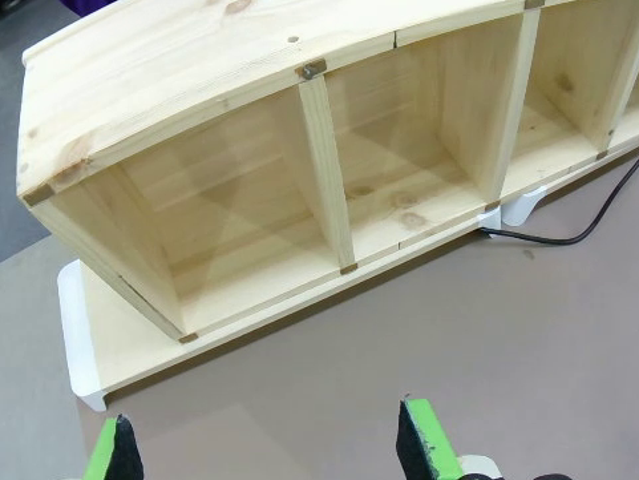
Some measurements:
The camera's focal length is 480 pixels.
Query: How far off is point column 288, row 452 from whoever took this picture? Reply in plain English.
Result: Looking through the camera, point column 288, row 452 is about 49 centimeters away.
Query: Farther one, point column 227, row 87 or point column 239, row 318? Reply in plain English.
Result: Between point column 227, row 87 and point column 239, row 318, the more distant from the lens is point column 239, row 318.
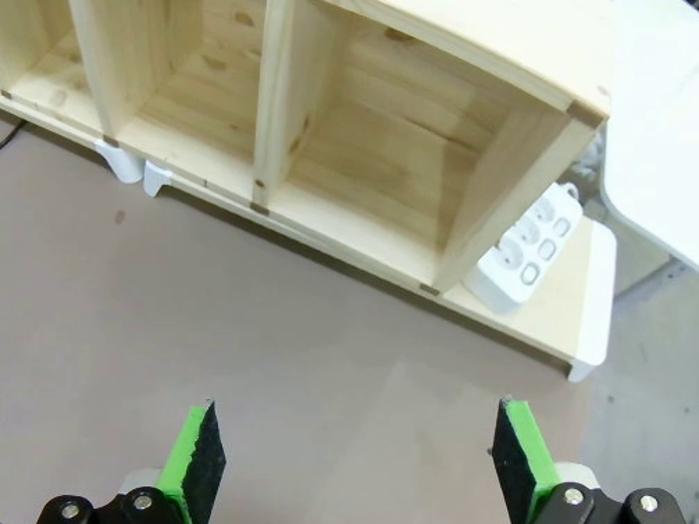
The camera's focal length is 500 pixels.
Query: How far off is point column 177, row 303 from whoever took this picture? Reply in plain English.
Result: Looking through the camera, point column 177, row 303 is about 50 centimeters away.
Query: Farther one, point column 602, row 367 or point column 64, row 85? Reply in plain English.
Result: Between point column 602, row 367 and point column 64, row 85, the more distant from the lens is point column 602, row 367.
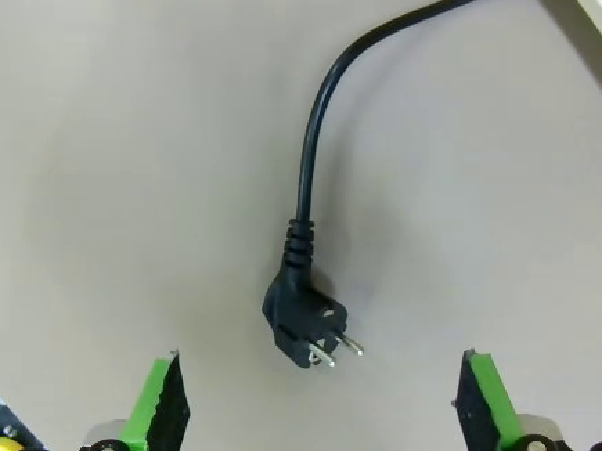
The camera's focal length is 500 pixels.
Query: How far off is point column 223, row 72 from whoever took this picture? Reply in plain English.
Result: Looking through the camera, point column 223, row 72 is about 25 centimeters away.
